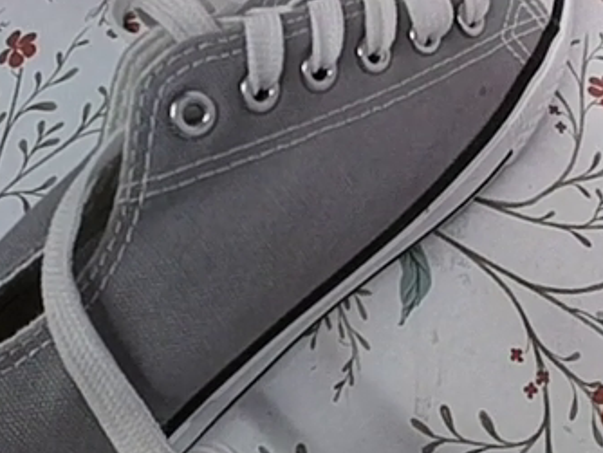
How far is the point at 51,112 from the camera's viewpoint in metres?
0.207

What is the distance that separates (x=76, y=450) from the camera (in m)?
0.120

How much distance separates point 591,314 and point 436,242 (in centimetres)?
5.1

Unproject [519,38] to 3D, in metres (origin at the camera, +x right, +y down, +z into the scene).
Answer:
(0.062, -0.052, 0.160)

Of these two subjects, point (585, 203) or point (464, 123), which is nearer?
point (464, 123)

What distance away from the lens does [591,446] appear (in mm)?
149

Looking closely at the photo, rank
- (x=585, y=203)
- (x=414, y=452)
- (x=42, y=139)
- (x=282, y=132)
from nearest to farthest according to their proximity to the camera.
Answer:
(x=282, y=132), (x=414, y=452), (x=585, y=203), (x=42, y=139)

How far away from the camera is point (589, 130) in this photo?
0.186 metres

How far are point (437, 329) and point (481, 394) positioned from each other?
22mm

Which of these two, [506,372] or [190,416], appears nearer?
[190,416]

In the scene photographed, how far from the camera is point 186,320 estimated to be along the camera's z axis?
12.5 centimetres

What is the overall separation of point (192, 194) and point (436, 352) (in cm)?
8.2

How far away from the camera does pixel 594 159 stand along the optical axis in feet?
0.597

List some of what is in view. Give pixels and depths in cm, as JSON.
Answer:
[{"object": "shoe", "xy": [266, 217], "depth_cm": 13.1}]

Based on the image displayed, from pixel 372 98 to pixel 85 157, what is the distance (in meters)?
0.102

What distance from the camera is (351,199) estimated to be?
5.55 inches

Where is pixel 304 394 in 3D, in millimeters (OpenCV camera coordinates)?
(1, 45, 162)

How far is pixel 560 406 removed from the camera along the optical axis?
154mm
